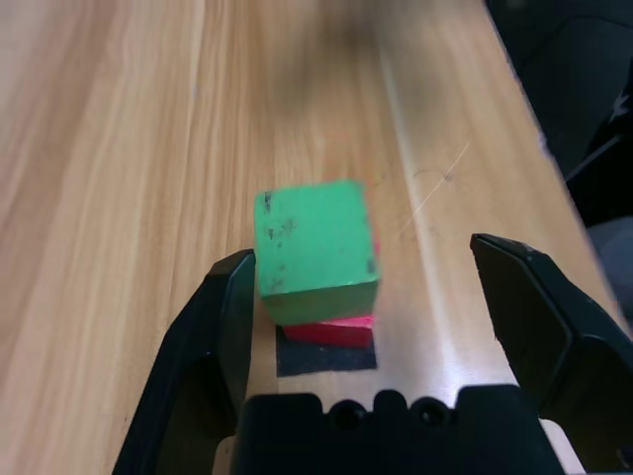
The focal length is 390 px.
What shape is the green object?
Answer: A cube
How far does the spot at pixel (317,35) lie from the point of view of this shot? In millimeters, please. No need to be exact.
Answer: approximately 304 mm
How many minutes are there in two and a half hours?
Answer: There are 150 minutes in two and a half hours.
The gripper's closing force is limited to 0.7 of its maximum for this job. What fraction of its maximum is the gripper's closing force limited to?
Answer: 0.7 of maximum
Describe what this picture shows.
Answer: A black two-fingered gripper is positioned over a green block resting above a red one, with a dark square patch beneath them on a wooden surface.
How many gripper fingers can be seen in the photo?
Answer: There are two gripper fingers.
i need the depth for the spot at pixel (15,131)
In millimeters, please. No need to be exact.
Answer: approximately 269 mm
